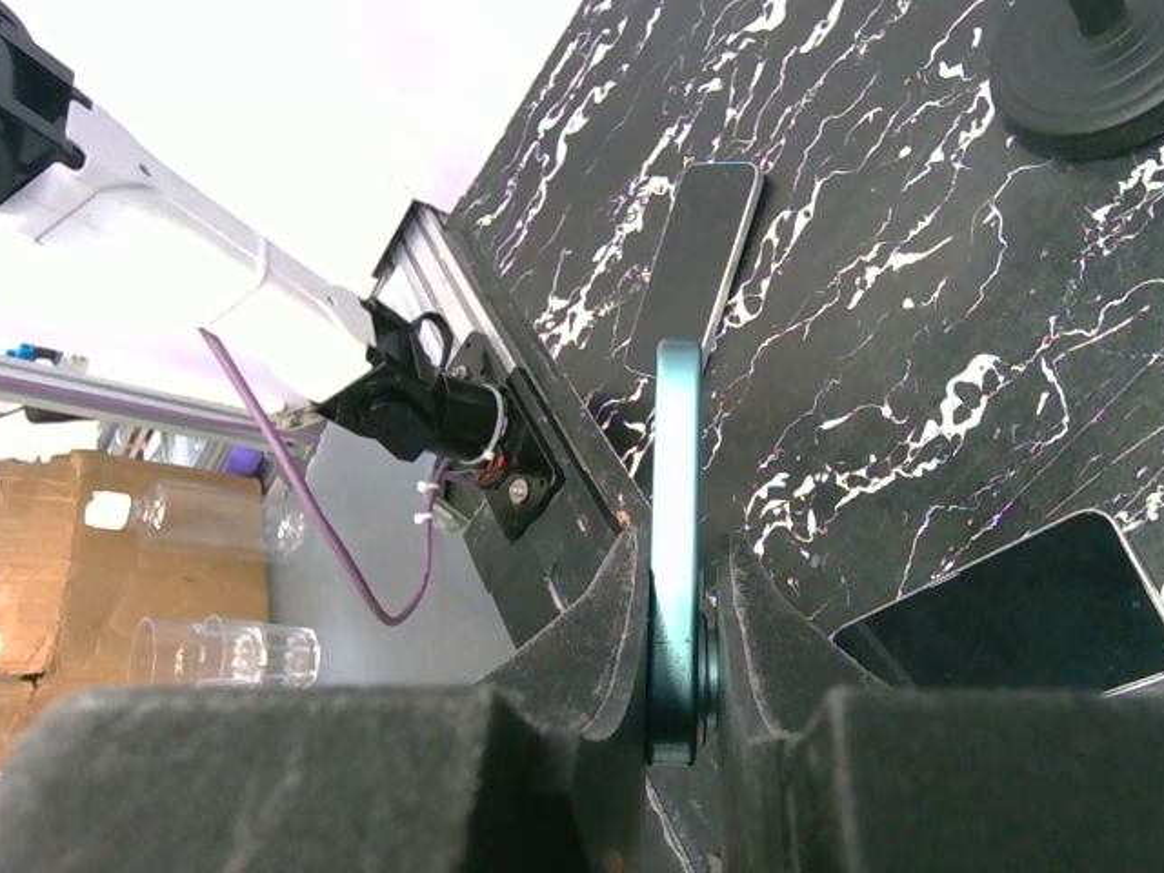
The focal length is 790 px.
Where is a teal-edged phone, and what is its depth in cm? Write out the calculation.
Position in the image: (677, 437)
Endpoints: (676, 763), (686, 341)
Apparent size = sqrt((686 - 676)^2 + (763 - 341)^2) = 422 px
Physical size: about 6.5 cm
Depth = focal length * physical size / apparent size = 790 * 6.5 / 422 = 12.2 cm
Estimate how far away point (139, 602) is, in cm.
73.6
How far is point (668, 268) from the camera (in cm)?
53.3
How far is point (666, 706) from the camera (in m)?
0.108
